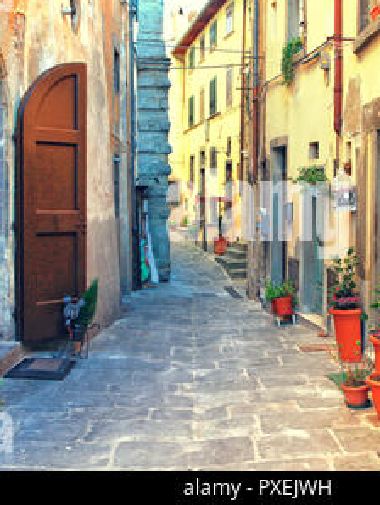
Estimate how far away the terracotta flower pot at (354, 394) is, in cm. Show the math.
Endpoints: (340, 389), (368, 389)
Real span ~ 23.0 cm
Apparent span = 368 - 340 = 28 px
Focal length ~ 700 px
Depth = focal length * real span / apparent span = 700 * 23.0 / 28 = 575.0 cm
